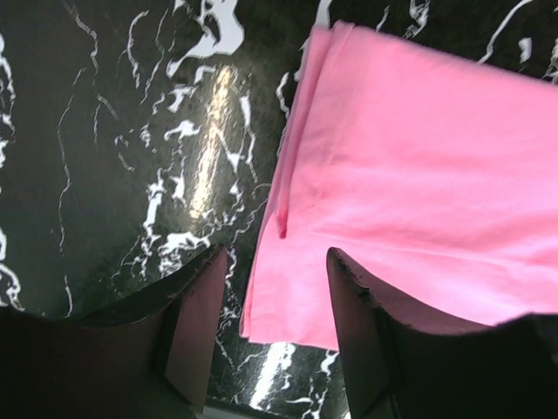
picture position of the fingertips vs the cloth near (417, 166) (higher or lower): lower
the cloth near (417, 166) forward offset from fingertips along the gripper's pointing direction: 0.074 meters
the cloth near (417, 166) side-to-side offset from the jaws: right 0.085 meters
